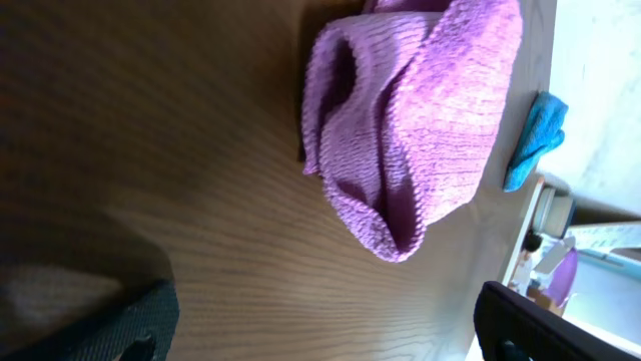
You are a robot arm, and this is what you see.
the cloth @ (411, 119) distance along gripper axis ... 5.9 centimeters.
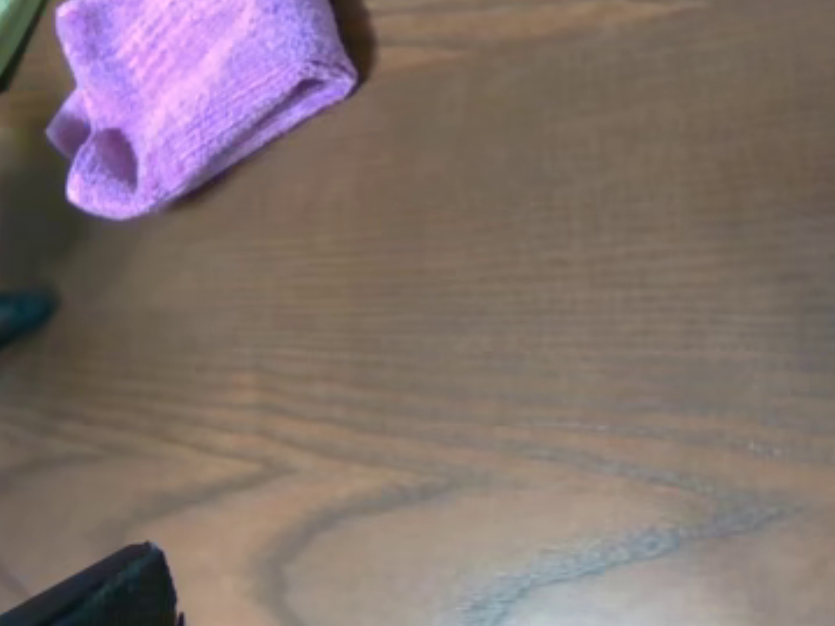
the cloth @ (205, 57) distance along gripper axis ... 29.1 centimeters.
